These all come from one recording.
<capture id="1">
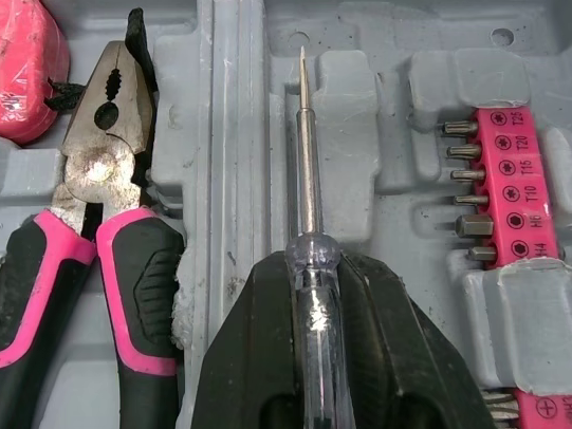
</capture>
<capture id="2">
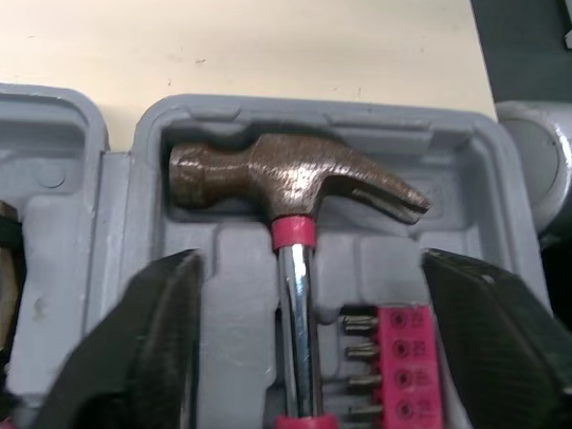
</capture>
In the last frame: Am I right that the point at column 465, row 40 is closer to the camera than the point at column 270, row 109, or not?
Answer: No
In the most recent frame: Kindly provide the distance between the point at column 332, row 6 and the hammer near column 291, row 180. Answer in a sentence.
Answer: From the point at column 332, row 6 to the hammer near column 291, row 180 it is 0.090 metres.
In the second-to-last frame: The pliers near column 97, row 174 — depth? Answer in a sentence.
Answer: The pliers near column 97, row 174 appear at a camera distance of 0.116 metres.
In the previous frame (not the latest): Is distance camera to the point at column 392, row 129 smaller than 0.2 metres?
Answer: Yes
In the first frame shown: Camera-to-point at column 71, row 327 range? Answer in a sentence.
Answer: The point at column 71, row 327 lies at roughly 0.111 metres from the camera.
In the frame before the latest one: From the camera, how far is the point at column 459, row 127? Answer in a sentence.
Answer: The point at column 459, row 127 lies at roughly 0.123 metres from the camera.
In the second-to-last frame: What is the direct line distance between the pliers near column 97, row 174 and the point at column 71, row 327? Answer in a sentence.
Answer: The segment joining the pliers near column 97, row 174 and the point at column 71, row 327 has a length of 0.043 metres.
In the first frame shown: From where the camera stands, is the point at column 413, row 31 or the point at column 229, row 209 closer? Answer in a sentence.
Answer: Of the point at column 413, row 31 and the point at column 229, row 209, the lower depth value goes to the point at column 229, row 209.
